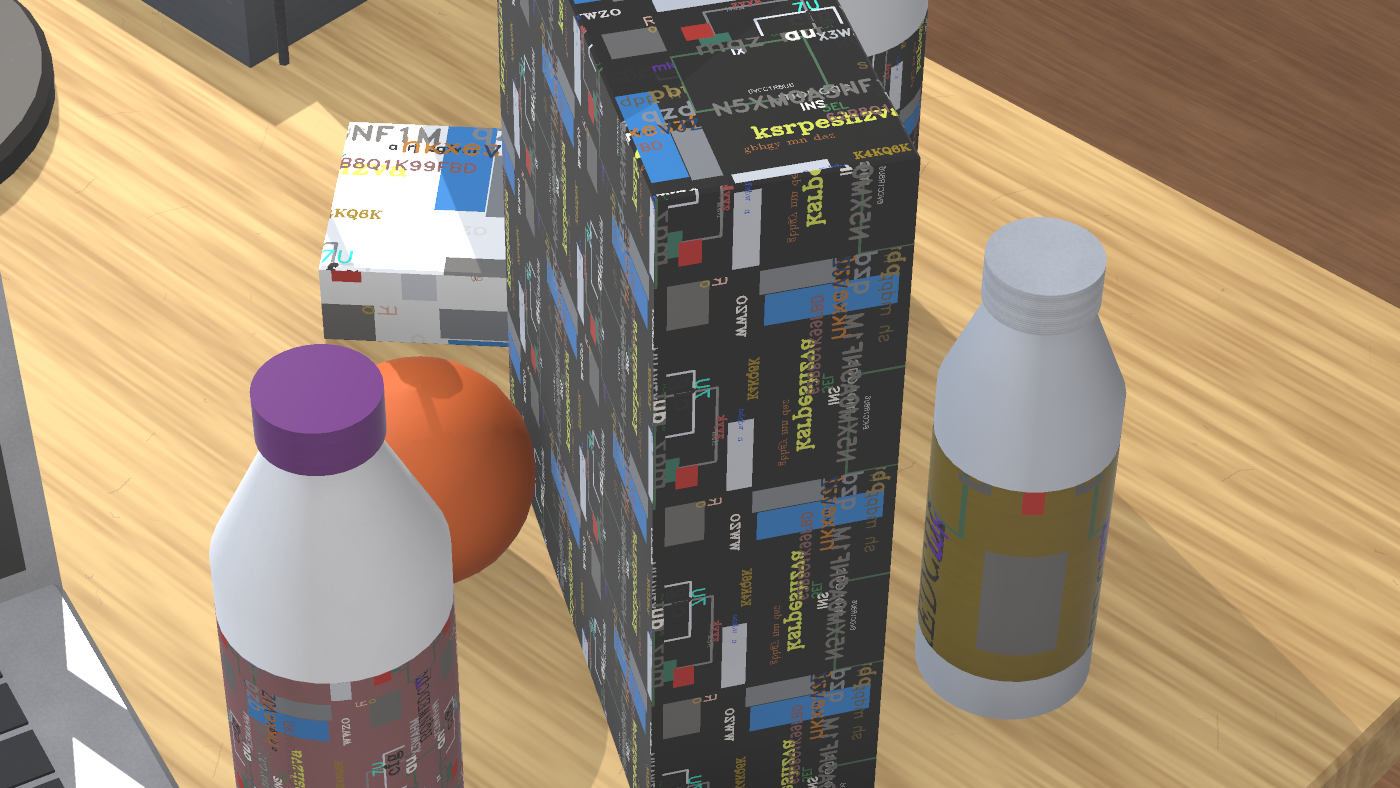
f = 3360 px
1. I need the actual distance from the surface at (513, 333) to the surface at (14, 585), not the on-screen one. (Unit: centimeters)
15.3 cm
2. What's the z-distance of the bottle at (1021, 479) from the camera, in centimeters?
84.6 cm
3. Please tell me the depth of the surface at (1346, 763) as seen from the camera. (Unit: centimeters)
89.9 cm
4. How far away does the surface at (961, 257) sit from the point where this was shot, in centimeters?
104.9 cm
